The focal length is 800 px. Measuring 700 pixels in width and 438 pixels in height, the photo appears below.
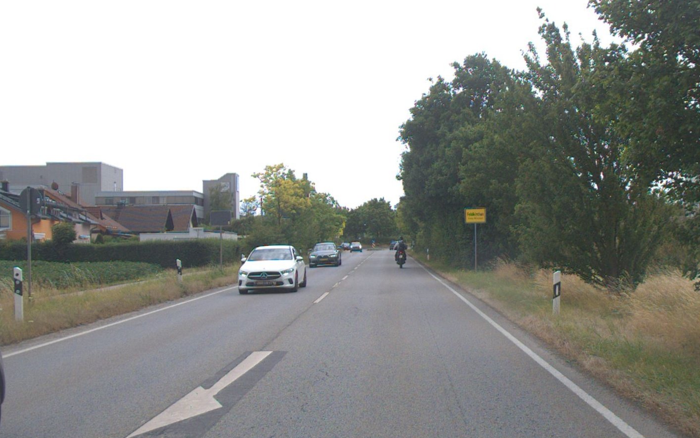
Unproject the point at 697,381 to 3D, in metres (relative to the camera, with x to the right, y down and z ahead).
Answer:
(3.29, 1.47, 7.40)

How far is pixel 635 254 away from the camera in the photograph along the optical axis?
737 inches

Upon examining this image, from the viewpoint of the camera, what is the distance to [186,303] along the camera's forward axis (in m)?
21.4

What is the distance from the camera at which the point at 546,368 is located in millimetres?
9426

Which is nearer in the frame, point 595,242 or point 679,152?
point 679,152

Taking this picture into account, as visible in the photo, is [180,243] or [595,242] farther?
[180,243]

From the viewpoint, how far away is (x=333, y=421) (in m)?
6.80

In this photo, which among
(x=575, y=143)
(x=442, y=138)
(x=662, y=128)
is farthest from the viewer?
(x=442, y=138)

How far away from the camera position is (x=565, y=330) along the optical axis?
12.1m

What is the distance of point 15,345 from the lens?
647 centimetres

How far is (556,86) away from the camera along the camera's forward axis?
60.9 ft

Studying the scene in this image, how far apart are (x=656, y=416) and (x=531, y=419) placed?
3.63 ft

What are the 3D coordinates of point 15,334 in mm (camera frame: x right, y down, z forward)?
(-2589, 857, 6409)

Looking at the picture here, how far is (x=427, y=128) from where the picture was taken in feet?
141

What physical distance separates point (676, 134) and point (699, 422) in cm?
406

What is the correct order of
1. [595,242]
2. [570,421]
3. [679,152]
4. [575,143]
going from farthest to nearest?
[595,242], [575,143], [679,152], [570,421]

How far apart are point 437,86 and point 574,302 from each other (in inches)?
1154

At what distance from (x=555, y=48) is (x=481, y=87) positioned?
24759 millimetres

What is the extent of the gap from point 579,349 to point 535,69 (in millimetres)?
11050

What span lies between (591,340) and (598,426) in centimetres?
432

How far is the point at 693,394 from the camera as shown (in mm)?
6846

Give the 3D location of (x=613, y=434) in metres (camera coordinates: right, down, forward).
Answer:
(2.04, 1.59, 6.08)

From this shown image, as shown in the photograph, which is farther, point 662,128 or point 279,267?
point 279,267
